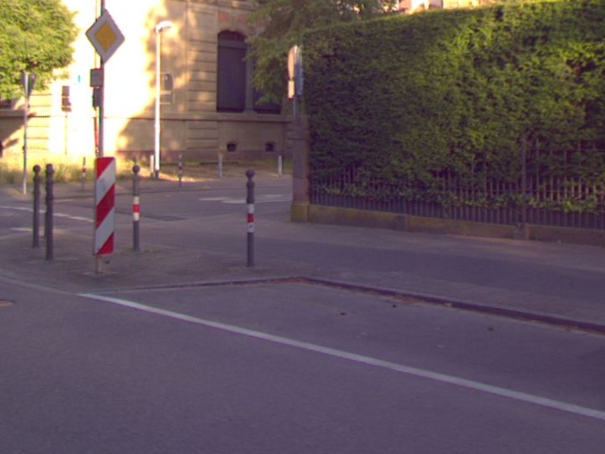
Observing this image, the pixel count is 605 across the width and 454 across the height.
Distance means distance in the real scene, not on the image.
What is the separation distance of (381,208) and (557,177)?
8.94 feet

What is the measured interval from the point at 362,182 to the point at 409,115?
1444 millimetres

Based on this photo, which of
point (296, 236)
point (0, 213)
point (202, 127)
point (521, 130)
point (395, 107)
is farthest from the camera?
point (202, 127)

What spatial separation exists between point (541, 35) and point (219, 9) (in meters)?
27.9

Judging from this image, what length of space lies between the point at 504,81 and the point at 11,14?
653 inches

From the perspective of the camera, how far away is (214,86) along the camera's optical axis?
37833mm

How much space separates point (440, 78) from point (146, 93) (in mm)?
24560

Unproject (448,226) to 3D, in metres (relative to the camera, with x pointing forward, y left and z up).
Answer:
(12.20, -2.00, 0.00)

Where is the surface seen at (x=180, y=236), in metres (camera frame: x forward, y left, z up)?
(11.18, 1.49, -0.10)

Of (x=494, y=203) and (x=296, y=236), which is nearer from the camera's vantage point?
(x=296, y=236)

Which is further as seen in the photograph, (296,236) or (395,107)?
(395,107)

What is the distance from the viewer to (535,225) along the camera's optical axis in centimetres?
1196

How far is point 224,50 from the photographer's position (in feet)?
126

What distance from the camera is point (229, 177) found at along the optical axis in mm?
27374

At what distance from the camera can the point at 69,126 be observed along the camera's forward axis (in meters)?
33.0

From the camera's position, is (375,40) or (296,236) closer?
(296,236)

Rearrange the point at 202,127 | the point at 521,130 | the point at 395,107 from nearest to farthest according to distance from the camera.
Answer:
1. the point at 521,130
2. the point at 395,107
3. the point at 202,127

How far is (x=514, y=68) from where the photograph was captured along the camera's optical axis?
1201 centimetres

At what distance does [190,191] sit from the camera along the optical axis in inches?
849

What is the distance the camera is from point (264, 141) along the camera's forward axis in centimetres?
4027

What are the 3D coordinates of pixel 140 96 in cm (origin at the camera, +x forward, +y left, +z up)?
(3559, 641, 504)

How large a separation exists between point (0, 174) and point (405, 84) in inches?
595

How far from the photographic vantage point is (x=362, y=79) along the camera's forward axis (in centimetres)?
1390
